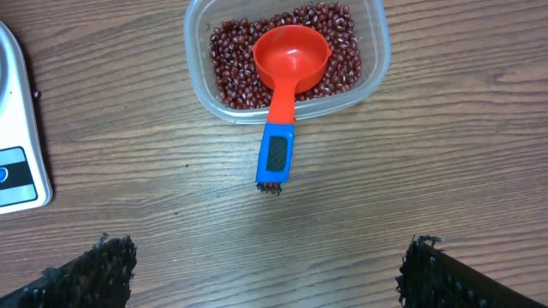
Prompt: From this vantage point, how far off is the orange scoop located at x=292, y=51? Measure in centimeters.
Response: About 26.4 cm.

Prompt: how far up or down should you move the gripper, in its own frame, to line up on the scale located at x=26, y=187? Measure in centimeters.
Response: It's 7.6 cm down.

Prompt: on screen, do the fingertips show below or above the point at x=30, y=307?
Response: In the 2D image, the fingertips are above the point at x=30, y=307.

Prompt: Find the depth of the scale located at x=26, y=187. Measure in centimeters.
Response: 27.6 cm, roughly.

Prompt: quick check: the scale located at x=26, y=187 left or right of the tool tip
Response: Pretty sure it's left.

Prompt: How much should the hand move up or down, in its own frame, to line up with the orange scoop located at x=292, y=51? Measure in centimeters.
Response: 4.9 cm up.

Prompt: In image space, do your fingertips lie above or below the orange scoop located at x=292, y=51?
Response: In the photo, the fingertips are below the orange scoop located at x=292, y=51.

